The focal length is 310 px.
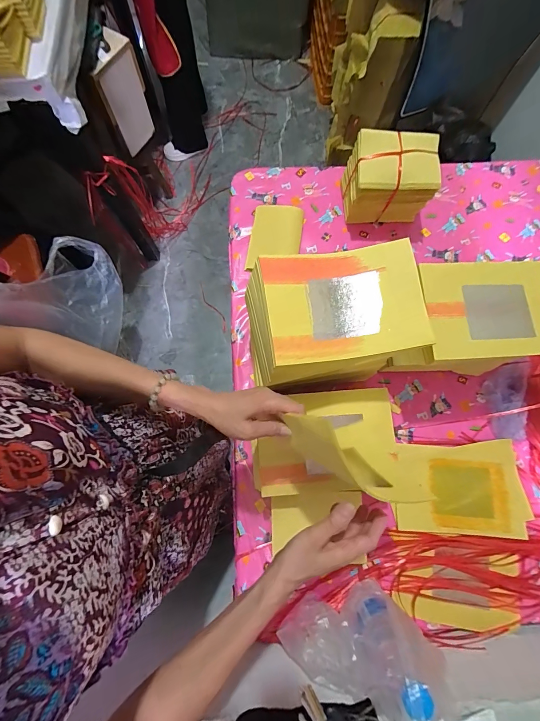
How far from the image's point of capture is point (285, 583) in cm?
34.8

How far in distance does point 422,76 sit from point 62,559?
150.0 centimetres

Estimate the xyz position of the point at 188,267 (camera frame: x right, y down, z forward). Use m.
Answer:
(-0.390, -0.445, 1.507)

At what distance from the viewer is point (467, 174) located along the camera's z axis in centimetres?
76.2

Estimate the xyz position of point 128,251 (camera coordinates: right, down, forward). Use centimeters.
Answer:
(-64.2, -49.4, 142.0)

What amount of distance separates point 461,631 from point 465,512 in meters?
0.201

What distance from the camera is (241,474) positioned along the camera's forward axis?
2.034ft

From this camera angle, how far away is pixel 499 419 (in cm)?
63.3

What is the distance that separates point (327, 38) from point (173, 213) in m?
1.043

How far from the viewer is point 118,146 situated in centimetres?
128.0

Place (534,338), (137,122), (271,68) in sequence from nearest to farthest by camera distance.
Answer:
(534,338)
(137,122)
(271,68)

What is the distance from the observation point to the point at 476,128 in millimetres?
1021

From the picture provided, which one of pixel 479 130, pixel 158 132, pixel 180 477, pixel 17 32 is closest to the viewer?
pixel 180 477

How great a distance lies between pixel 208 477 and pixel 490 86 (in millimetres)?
1503

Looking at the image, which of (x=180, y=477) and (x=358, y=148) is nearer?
(x=180, y=477)

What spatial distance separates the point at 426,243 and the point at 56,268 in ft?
3.332

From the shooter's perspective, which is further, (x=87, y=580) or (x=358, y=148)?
(x=358, y=148)

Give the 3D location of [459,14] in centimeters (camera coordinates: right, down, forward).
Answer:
(52.8, -96.4, 87.3)

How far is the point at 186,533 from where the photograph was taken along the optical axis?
1.454ft

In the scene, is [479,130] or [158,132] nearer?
[479,130]

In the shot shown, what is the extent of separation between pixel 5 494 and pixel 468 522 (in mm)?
704

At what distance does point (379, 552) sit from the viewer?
580 mm

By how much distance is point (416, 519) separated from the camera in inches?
23.42
